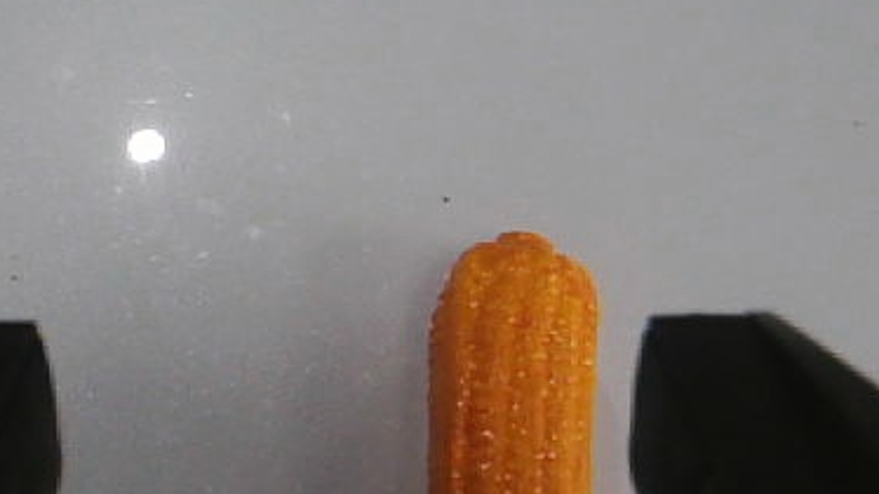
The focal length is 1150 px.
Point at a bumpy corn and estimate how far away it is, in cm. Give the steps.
Pixel: (515, 321)
Edge pixels: (431, 457), (591, 460)
Size in pixels = sqrt((591 - 431)^2 + (460 - 457)^2) = 160 px
Real size ≈ 4.1 cm
Depth = focal length * real size / size in pixels = 1150 * 4.1 / 160 = 29.5 cm
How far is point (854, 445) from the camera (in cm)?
8.3
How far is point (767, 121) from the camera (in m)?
0.401
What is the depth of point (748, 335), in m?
0.099
